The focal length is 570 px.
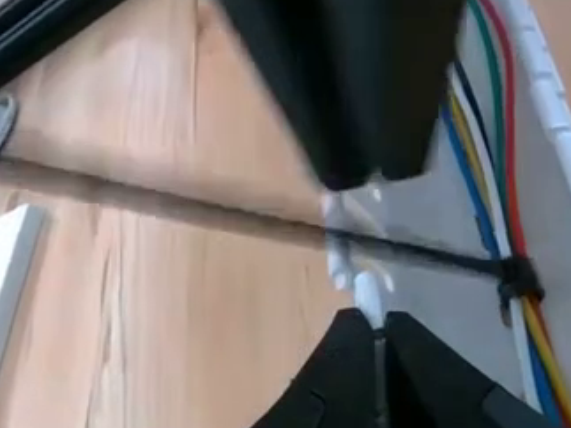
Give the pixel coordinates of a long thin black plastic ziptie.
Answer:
(204, 214)

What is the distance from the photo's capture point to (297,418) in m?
0.065

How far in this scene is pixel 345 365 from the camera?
0.262 feet

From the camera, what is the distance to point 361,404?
68mm

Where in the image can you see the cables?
(511, 133)

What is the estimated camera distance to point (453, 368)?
3.09 inches

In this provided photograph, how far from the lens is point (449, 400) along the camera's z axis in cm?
6.8

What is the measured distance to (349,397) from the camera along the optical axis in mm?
69
